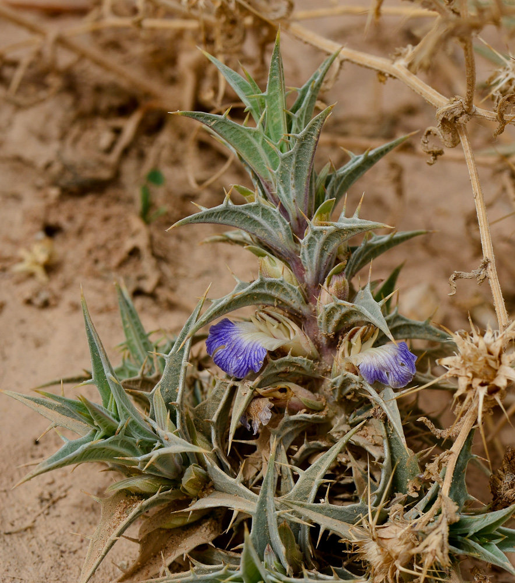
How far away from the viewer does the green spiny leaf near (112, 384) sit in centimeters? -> Around 30.5 cm
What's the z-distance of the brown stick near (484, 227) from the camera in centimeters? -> Around 33.0 cm
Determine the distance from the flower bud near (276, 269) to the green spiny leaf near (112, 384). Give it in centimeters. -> Around 8.0 cm
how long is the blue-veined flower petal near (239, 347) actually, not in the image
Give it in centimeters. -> Around 3.1 cm
